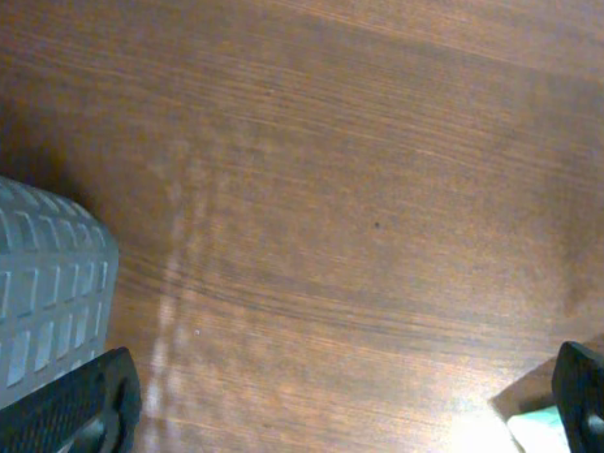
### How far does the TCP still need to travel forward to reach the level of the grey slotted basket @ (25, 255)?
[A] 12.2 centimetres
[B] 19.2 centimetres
A

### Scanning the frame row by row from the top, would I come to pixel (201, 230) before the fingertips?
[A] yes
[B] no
A

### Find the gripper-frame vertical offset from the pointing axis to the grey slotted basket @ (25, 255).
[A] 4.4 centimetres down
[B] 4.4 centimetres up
A

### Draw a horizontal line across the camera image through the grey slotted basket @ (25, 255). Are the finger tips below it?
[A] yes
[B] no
A

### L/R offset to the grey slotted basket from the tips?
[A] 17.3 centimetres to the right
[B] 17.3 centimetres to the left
B

